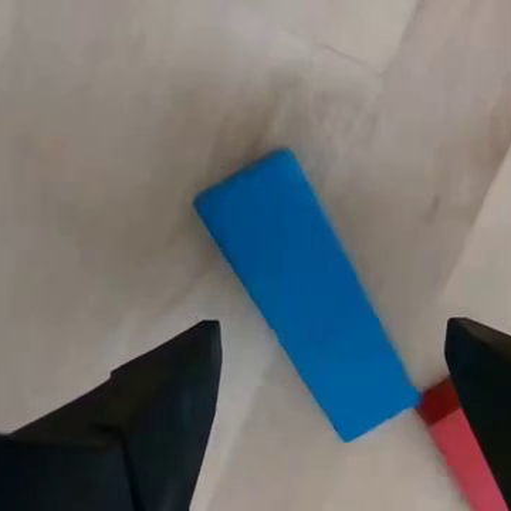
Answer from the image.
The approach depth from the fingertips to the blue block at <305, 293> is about 21mm.
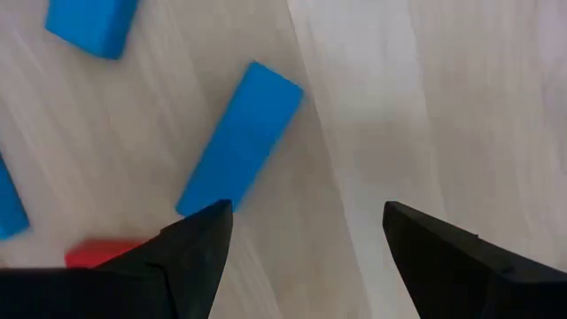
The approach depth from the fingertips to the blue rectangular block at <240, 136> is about 21mm.
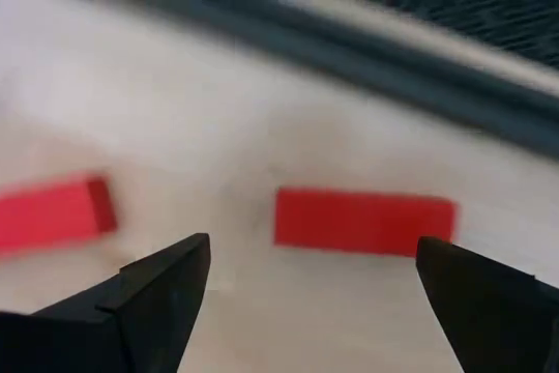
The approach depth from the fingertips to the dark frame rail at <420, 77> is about 45mm.
